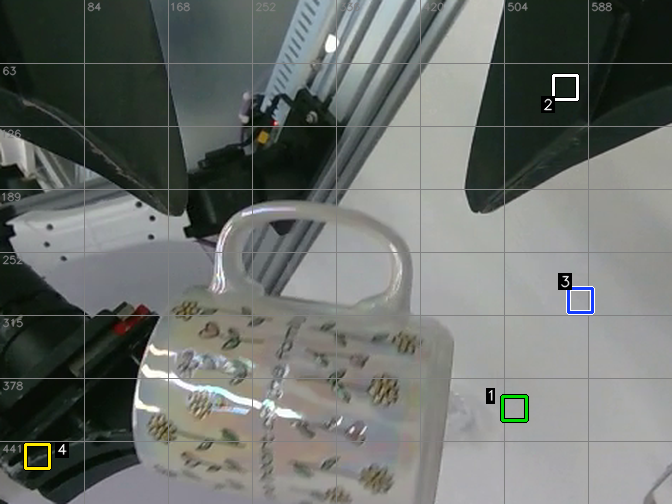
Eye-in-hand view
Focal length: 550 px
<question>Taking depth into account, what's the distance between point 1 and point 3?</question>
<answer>150 millimeters</answer>
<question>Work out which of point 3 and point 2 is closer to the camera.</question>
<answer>Point 2</answer>
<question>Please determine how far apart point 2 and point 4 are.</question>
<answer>274 millimeters</answer>
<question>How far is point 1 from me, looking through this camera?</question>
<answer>540 millimeters</answer>
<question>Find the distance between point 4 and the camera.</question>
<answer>257 millimeters</answer>
